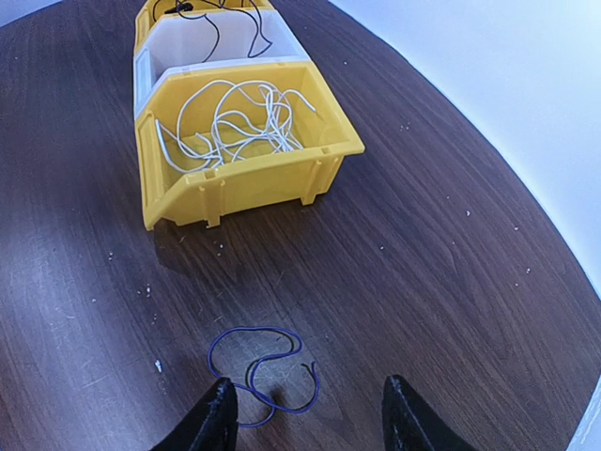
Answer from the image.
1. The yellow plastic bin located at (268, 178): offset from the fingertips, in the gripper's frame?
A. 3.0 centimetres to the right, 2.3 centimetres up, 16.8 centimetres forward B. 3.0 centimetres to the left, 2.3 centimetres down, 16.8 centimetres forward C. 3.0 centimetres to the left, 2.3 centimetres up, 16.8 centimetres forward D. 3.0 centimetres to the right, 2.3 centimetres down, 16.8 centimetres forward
C
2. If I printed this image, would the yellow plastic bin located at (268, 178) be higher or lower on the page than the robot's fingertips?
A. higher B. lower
A
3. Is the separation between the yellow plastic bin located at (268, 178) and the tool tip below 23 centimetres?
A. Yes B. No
A
